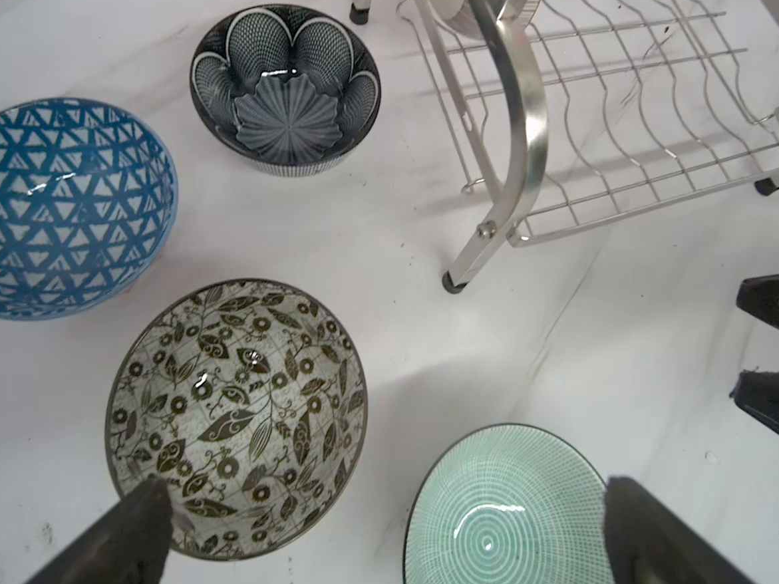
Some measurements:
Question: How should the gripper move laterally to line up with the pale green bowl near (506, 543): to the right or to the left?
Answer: right

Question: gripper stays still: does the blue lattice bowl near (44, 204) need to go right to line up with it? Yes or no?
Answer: Yes.

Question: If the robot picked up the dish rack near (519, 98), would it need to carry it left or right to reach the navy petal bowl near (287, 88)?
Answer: left

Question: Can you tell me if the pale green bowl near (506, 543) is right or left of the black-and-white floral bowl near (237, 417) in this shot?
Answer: right

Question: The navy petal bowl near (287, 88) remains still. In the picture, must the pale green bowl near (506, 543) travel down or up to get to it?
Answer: up

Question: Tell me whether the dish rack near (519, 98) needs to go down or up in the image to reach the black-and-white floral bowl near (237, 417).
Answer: down

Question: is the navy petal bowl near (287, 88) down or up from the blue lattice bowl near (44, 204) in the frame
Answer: up

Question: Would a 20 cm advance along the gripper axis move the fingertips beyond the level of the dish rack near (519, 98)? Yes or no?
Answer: Yes.

